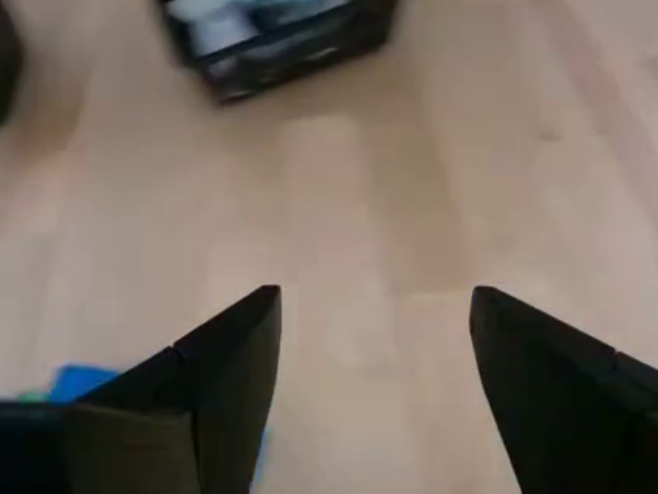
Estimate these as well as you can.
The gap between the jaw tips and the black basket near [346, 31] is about 252 mm.
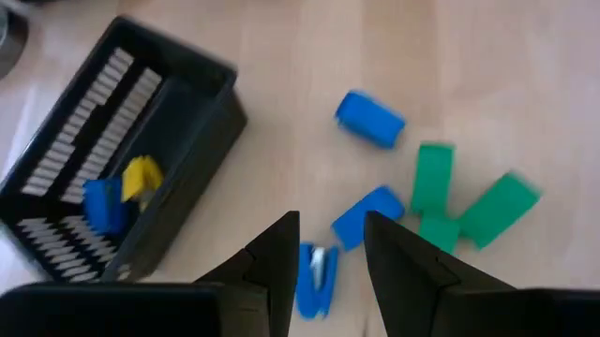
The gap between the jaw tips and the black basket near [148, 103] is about 198 mm.
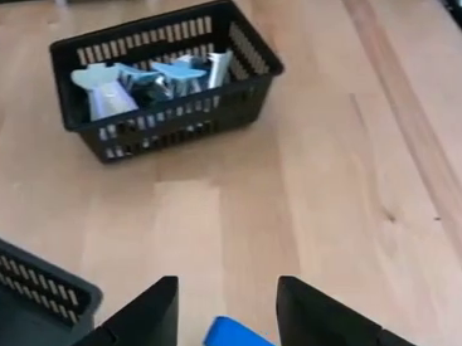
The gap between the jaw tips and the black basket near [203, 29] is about 303 mm.
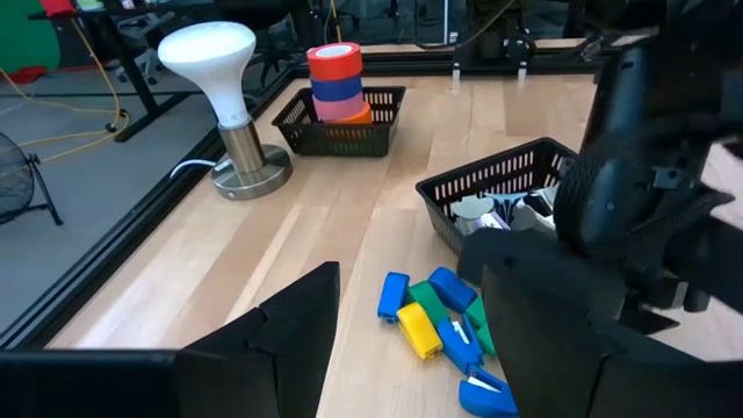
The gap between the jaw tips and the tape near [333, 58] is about 370 mm.
